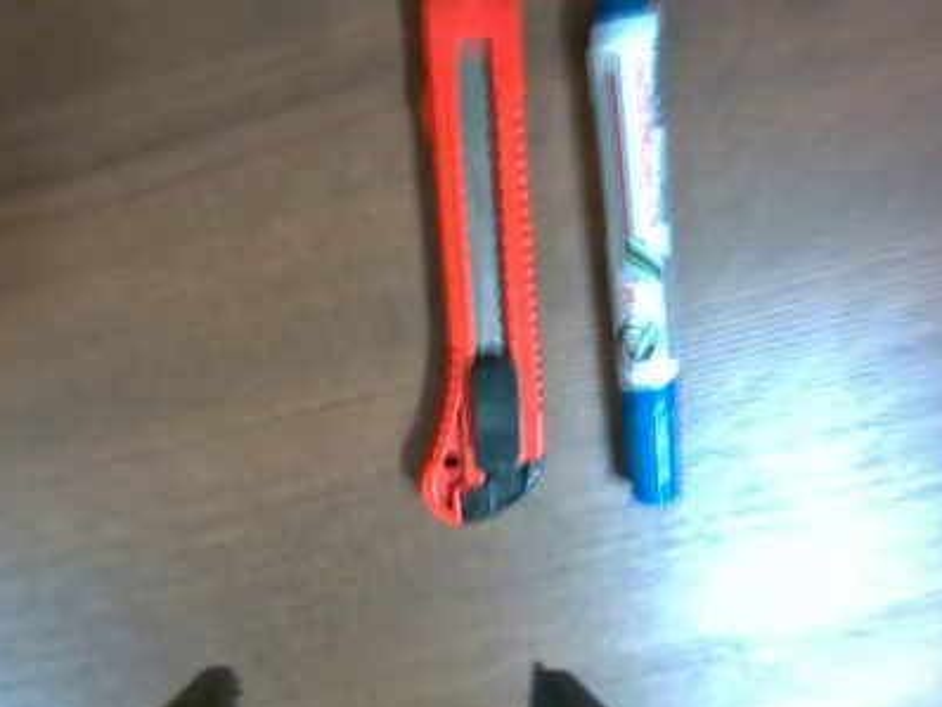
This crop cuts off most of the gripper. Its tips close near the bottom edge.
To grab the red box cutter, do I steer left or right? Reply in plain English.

Right!

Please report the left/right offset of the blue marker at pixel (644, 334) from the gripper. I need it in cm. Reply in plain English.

Roughly 6.9 centimeters to the right.

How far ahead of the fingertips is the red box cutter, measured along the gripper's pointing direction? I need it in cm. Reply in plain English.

12.8 centimeters from the fingertips.

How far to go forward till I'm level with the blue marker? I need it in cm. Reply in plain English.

About 12.9 centimeters.

